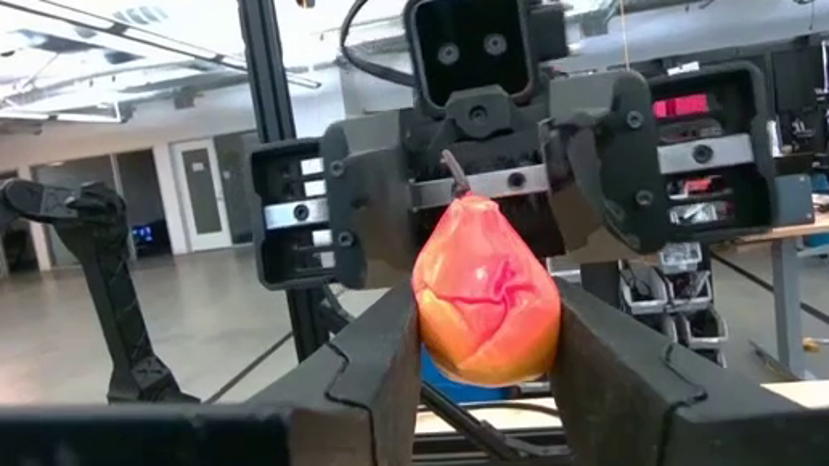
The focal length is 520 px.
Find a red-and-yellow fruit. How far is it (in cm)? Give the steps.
Position in the image: (485, 301)
Opposite edges: (430, 236), (537, 377)
Apparent span = sqrt((537 - 430)^2 + (377 - 236)^2) = 177 px
Real span ≈ 3.2 cm
Depth = focal length * real span / apparent span = 520 * 3.2 / 177 = 9.4 cm
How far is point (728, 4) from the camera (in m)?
4.963
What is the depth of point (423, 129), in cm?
20.3
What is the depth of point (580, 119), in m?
0.154
